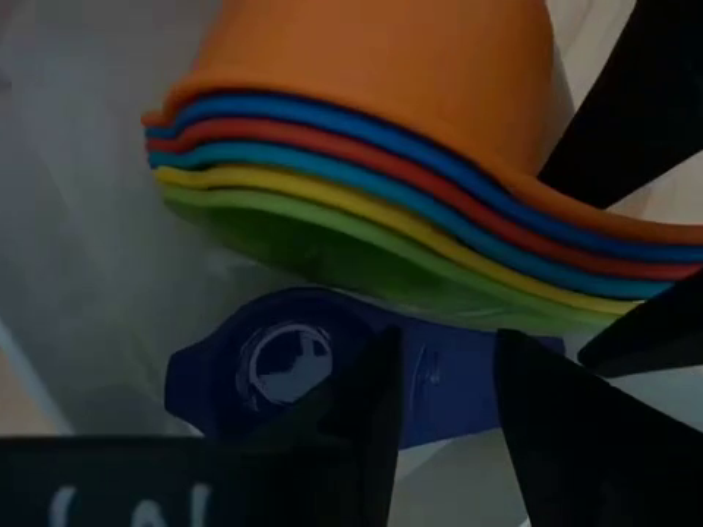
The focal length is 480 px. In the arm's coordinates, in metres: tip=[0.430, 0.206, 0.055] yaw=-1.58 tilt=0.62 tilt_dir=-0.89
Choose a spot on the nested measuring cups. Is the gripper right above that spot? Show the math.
Nested measuring cups: pixel (380, 174)
Spot straight below the gripper: (439, 346)
Error right in the picture ≈ -0.030 m
Error up in the picture ≈ 0.033 m
Picture right, in the arm's axes = (cos(yaw), sin(yaw)) = (cos(-1.58), sin(-1.58)) = (-0.009, -1.000)
Picture up, in the arm's axes = (-sin(yaw), cos(yaw)) = (1.000, -0.009)
Move = error right * picture right + error up * picture up = -0.030 * (-0.009, -1.000) + 0.033 * (1.000, -0.009) = (0.033, 0.030) m
Goal = tip + move = (0.430, 0.206) + (0.033, 0.030) = (0.463, 0.236) m
Distance to move = sqrt(0.033^2 + 0.030^2) = 0.045 m
Lined up (within 0.02 m)? 0.045 >= 0.02, so no
